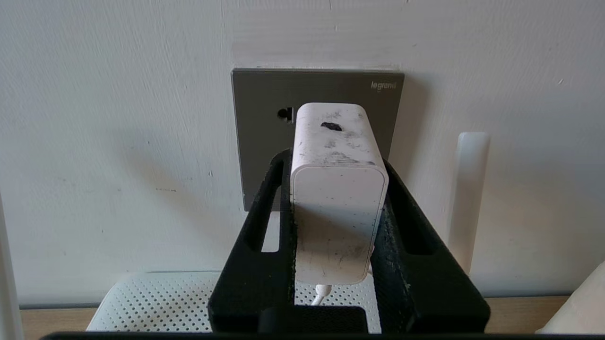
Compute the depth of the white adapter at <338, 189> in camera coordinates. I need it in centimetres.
I'd estimate 9.4 cm.
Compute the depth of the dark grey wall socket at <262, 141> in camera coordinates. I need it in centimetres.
I'd estimate 17.3 cm.
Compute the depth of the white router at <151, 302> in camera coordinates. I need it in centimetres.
I'd estimate 21.3 cm.
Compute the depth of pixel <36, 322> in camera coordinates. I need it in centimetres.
I'd estimate 23.5 cm.
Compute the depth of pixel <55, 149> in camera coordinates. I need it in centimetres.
I'd estimate 18.1 cm.
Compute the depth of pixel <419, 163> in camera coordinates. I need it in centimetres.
I'd estimate 19.7 cm.
